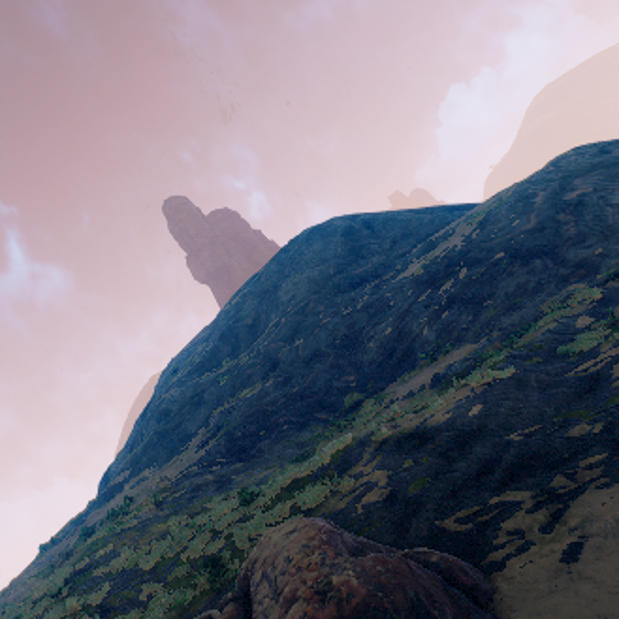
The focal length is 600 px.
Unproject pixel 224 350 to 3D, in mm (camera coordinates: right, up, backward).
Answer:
(-6470, -3096, -44429)

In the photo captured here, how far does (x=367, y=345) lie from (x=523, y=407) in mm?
14674

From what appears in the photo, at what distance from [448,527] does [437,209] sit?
124 feet

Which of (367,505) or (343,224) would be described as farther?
(343,224)

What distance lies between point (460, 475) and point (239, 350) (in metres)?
30.3

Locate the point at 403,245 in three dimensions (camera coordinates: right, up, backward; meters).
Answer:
(6.01, 4.36, -42.68)

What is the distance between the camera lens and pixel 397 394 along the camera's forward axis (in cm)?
2387

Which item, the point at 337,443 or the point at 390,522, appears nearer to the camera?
the point at 390,522

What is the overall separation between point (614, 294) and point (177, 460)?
67.9 ft

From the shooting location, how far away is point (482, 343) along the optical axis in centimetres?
2324

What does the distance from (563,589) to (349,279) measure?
31.2 meters

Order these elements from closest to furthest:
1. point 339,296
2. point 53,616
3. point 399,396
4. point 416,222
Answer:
point 53,616
point 399,396
point 339,296
point 416,222

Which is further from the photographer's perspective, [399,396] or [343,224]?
[343,224]

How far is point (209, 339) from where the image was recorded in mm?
51996

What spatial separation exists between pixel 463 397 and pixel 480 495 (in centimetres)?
426

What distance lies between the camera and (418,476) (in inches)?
568

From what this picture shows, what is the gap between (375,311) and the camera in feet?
107

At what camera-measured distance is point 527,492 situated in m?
12.6

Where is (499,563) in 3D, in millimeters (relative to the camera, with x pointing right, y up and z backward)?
(3003, -4191, -10970)

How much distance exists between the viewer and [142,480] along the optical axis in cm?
3214

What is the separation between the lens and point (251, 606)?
1104 cm

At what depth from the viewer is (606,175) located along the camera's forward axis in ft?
102

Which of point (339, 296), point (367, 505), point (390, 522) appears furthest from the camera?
point (339, 296)
